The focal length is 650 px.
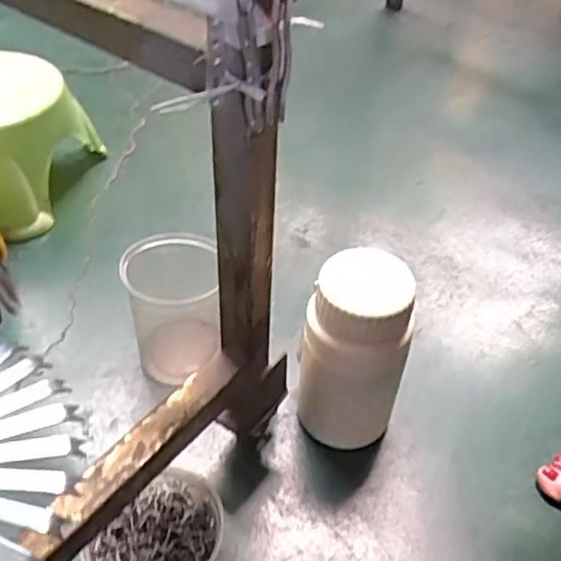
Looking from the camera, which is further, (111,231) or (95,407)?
(111,231)

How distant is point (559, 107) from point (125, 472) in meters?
1.01

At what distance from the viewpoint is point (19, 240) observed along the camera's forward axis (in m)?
0.85

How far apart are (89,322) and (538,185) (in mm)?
691

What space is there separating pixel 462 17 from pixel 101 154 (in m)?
0.89

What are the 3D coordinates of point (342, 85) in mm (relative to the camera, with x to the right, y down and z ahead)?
(112, -349, 1170)

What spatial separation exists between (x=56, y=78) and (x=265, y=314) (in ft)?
1.83

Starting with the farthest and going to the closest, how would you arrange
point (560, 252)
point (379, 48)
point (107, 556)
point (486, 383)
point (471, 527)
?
point (379, 48)
point (560, 252)
point (486, 383)
point (471, 527)
point (107, 556)

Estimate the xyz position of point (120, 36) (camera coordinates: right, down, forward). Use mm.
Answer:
(-90, -138, 371)

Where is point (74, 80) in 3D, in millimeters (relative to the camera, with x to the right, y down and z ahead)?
(-373, -362, 1190)

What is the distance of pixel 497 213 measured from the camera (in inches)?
37.51

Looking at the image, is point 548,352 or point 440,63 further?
point 440,63

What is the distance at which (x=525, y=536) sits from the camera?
592 mm

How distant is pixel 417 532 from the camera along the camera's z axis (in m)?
0.59

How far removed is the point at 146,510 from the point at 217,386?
0.431ft

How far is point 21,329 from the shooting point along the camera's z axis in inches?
30.35

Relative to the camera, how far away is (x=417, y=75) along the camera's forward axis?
129.2cm

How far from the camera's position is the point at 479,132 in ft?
3.65

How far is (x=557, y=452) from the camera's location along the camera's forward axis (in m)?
0.68

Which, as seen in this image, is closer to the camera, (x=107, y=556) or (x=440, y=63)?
(x=107, y=556)

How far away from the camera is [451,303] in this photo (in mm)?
818

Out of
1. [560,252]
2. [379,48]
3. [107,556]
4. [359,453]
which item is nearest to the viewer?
[107,556]

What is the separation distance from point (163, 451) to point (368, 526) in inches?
9.21
